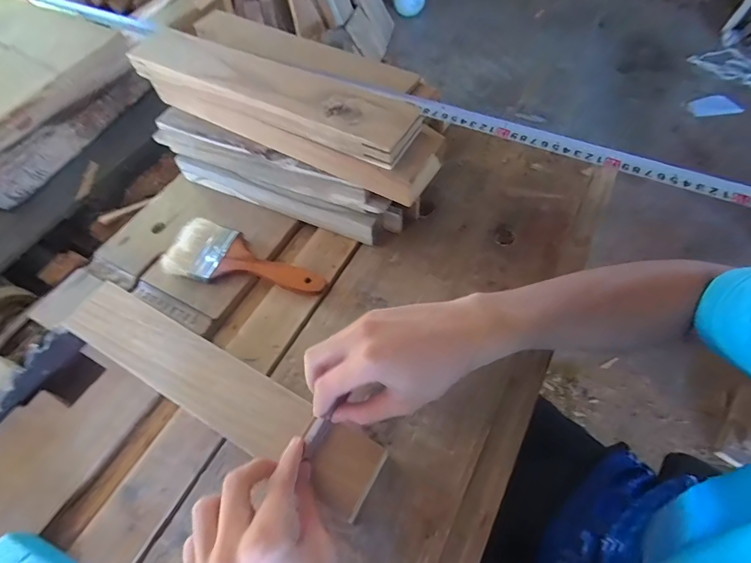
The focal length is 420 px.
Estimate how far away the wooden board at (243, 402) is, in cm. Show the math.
Edges: (86, 299), (370, 492)
Physical size parallel to the image plane ~ 30.8 cm
Apparent size = sqrt((370 - 86)**2 + (492 - 299)**2) = 343 px
Distance = focal length * physical size / apparent size = 420 * 30.8 / 343 = 37.7 cm
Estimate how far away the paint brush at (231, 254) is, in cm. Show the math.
Edges: (168, 247), (326, 282)
Physical size parallel to the image plane ~ 18.0 cm
Apparent size = sqrt((326 - 168)**2 + (282 - 247)**2) = 162 px
Distance = focal length * physical size / apparent size = 420 * 18.0 / 162 = 46.7 cm
